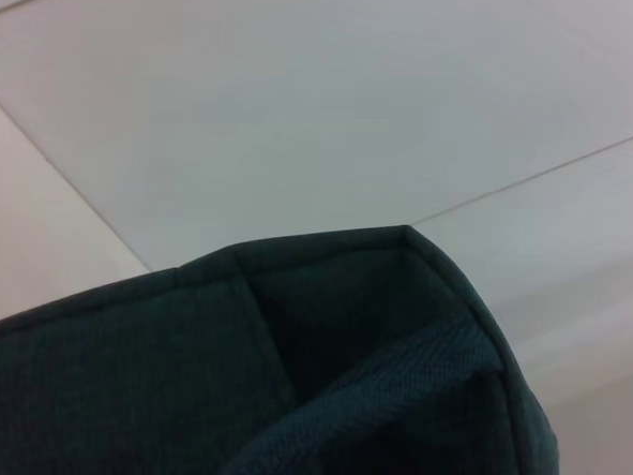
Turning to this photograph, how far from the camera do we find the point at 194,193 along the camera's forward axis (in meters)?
0.527

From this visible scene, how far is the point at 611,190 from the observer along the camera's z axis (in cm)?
72.0

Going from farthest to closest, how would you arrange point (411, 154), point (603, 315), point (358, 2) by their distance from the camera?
point (603, 315)
point (411, 154)
point (358, 2)

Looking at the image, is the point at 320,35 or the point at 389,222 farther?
the point at 389,222

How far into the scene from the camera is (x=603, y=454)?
1.523m

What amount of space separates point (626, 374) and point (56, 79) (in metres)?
1.460

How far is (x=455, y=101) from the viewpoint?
1.699 ft

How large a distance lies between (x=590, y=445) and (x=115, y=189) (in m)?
1.404

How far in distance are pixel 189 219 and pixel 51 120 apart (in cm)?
15.2

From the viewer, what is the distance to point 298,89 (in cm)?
46.2

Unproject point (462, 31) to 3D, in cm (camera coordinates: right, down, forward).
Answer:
(10.1, -14.3, 45.9)

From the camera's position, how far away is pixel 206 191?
1.733 ft

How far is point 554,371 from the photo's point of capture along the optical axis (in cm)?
128.4

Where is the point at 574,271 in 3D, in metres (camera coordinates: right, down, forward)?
(0.346, 0.046, 0.884)

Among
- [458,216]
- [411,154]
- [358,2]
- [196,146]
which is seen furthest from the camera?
[458,216]

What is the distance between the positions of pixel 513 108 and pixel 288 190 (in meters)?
0.199

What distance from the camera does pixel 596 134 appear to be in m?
0.617

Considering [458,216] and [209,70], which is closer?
[209,70]

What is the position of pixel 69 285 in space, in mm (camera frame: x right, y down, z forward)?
(-157, 31, 417)

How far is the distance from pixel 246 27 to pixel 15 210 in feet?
0.578

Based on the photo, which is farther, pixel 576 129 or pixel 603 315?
pixel 603 315

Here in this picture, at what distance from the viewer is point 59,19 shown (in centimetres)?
37.1

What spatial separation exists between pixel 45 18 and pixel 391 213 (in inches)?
14.11
